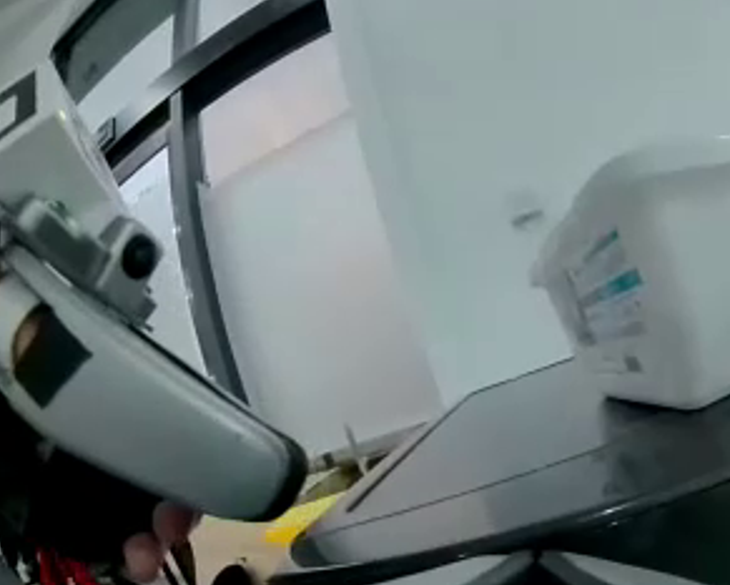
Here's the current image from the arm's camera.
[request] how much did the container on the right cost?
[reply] Can't tell its price from a photo.
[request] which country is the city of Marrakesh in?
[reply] Morocco
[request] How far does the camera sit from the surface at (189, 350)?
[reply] 178.7 cm.
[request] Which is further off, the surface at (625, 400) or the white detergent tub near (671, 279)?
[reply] The surface at (625, 400).
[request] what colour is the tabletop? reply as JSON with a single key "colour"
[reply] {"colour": "dark grey"}
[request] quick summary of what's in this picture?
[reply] A tilted, slightly blurry indoor view with a labelled plastic container on a table at right, a pale device with a small camera at left, and a dark-framed window behind.
